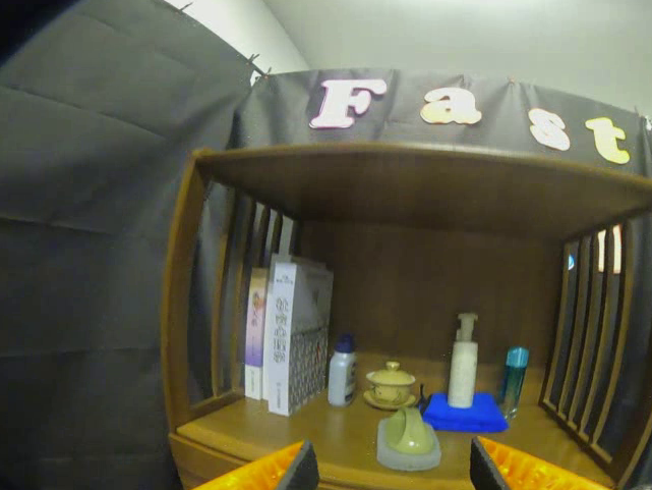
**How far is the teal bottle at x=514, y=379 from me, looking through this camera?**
Close to 41.8 centimeters.

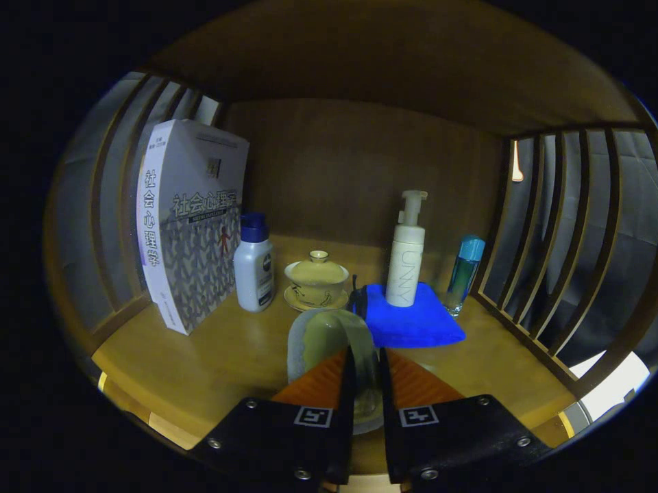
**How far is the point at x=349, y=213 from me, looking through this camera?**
Close to 34.7 centimeters.

